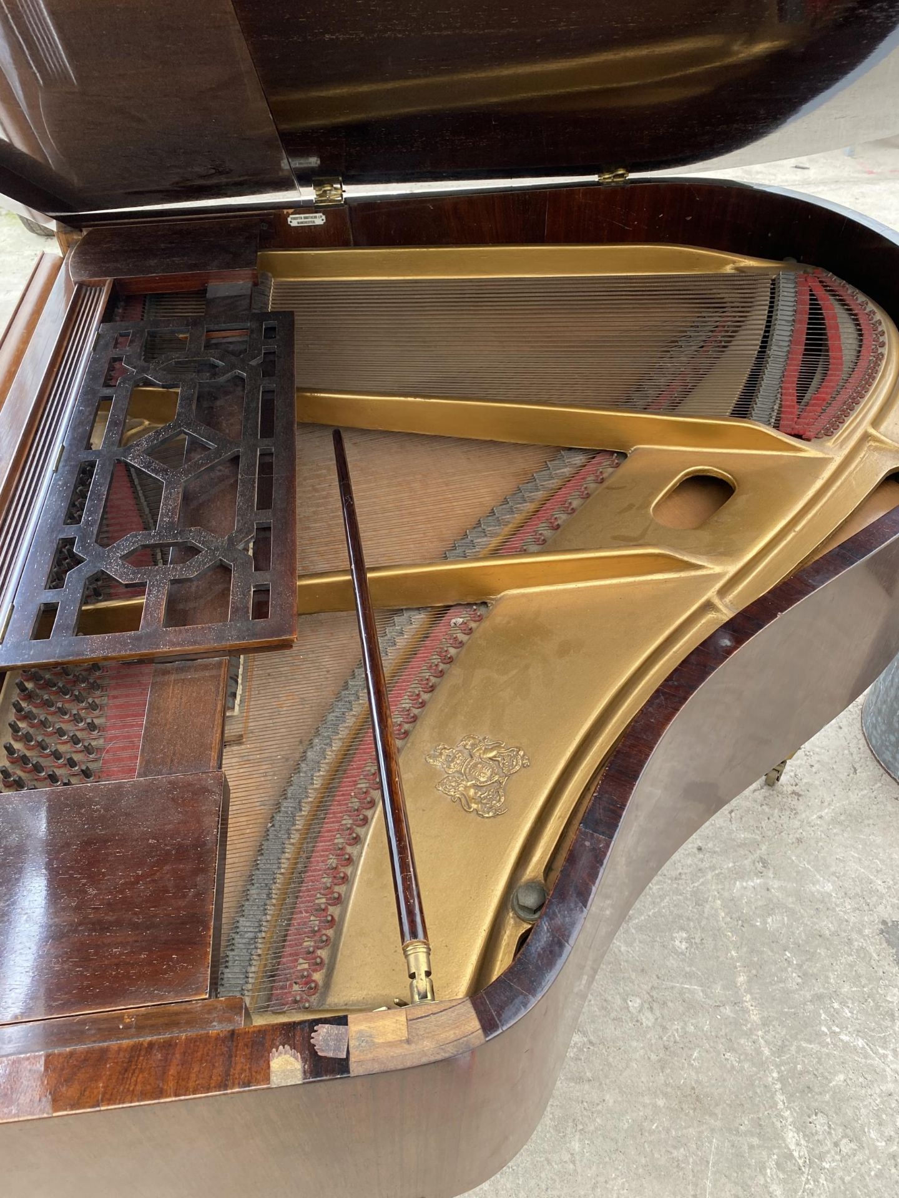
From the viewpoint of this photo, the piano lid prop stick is 4.2 ft away.
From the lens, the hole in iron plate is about 6.0 ft away.
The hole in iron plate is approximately 0.2 ft in width.
